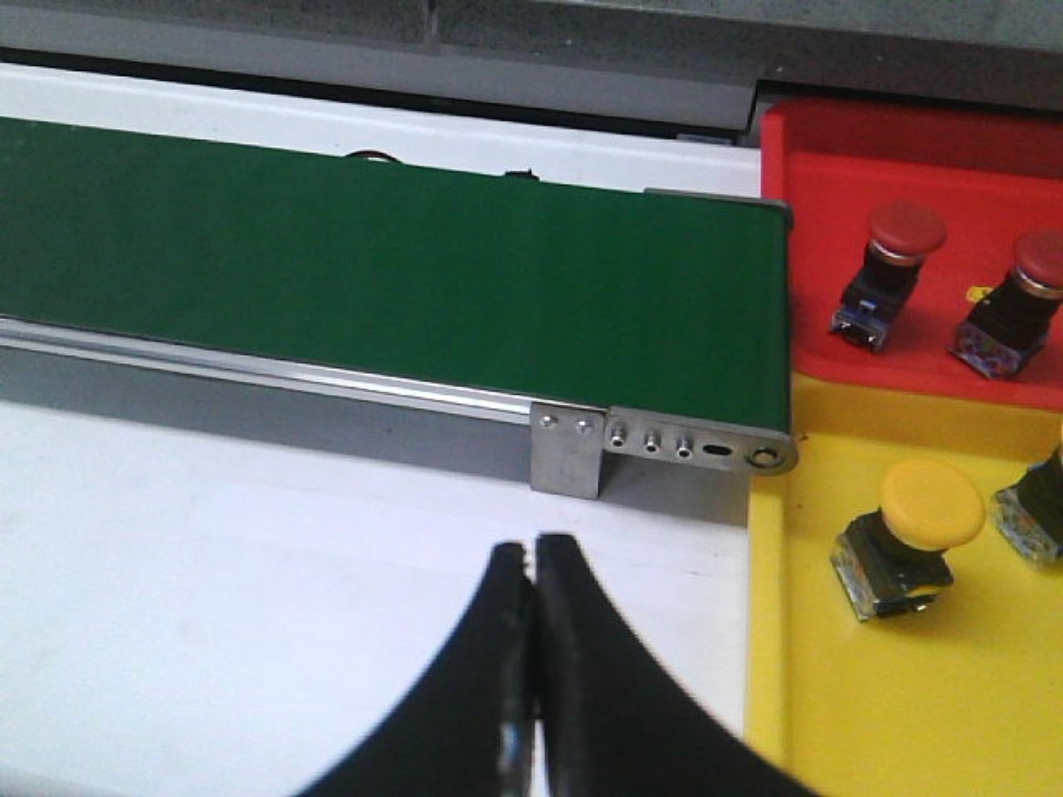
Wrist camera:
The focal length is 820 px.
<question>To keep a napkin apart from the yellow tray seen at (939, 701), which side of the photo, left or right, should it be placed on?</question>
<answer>left</answer>
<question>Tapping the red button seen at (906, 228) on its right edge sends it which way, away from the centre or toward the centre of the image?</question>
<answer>toward the centre</answer>
